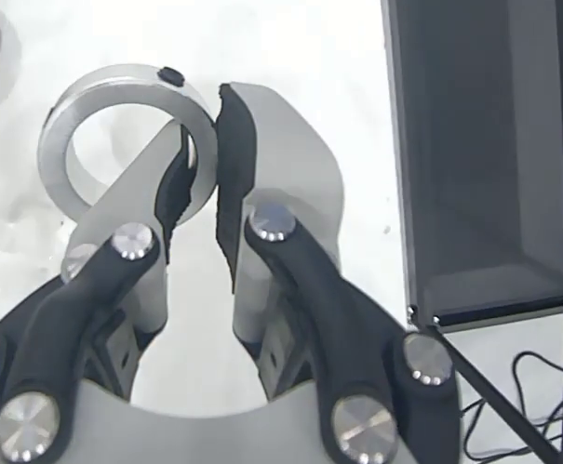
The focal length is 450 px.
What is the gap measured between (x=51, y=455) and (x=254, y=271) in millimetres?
44

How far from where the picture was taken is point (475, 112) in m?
0.839

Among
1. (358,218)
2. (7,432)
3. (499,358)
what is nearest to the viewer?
(7,432)

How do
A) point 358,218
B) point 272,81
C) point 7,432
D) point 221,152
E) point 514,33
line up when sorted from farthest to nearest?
point 514,33 > point 358,218 > point 272,81 > point 221,152 > point 7,432

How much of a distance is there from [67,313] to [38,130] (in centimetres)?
13.5

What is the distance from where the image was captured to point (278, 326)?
0.090 metres

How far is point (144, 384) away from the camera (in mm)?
230

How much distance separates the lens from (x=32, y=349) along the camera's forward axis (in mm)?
68

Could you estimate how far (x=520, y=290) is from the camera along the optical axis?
3.128 ft

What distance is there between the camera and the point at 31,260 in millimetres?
195

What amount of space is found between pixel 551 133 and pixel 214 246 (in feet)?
2.886

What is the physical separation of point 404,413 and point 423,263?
34.15 inches

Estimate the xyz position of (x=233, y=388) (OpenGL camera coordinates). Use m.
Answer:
(-0.026, -0.077, -0.242)

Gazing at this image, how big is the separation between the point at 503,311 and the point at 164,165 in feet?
3.238

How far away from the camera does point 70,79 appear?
17.1 cm

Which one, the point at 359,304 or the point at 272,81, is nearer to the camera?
the point at 359,304

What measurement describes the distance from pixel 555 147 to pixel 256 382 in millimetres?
867

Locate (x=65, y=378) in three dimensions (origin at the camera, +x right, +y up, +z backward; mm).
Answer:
(-32, -22, -66)

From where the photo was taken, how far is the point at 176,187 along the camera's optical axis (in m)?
0.108

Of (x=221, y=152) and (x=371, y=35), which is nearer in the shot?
(x=221, y=152)

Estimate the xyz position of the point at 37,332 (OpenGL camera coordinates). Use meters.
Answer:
(-0.039, -0.017, -0.071)

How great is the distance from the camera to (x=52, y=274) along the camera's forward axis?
0.653 feet

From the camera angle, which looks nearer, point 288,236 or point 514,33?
point 288,236
